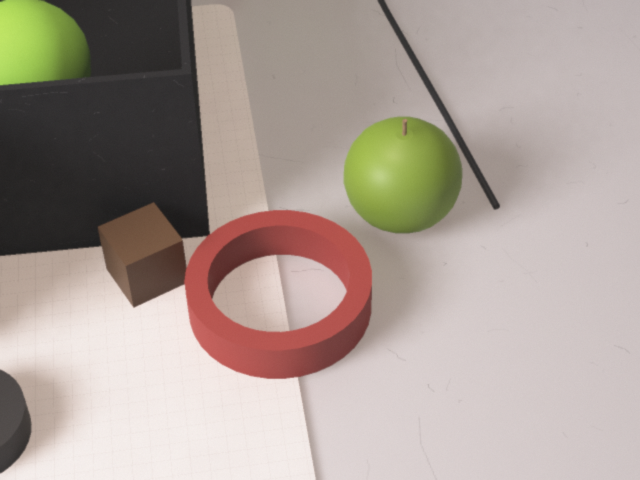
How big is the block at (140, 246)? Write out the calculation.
Actual span ≈ 4.8 cm
Opposite edges: (126, 215), (162, 294)
Apparent span = √((162 − 126)² + (294 − 215)²) = 87 px
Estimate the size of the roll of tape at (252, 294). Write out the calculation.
Actual span ≈ 9.8 cm
Opposite edges: (186, 294), (371, 294)
Apparent span = 371 − 186 = 185 px
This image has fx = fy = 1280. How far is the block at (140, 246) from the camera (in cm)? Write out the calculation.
Depth = focal length × actual span ÷ apparent span = 1280 × 4.8 ÷ 87 = 70.6 cm
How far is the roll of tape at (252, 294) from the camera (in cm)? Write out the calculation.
Depth = focal length × actual span ÷ apparent span = 1280 × 9.8 ÷ 185 = 67.8 cm
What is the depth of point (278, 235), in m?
0.718
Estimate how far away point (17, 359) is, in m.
0.682
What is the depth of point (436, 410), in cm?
65.7
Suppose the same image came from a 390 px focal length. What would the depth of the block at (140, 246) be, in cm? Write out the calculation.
Depth = focal length × actual span ÷ apparent span = 390 × 4.8 ÷ 87 = 21.5 cm
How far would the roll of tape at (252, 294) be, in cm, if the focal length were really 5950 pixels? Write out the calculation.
Depth = focal length × actual span ÷ apparent span = 5950 × 9.8 ÷ 185 = 315.2 cm
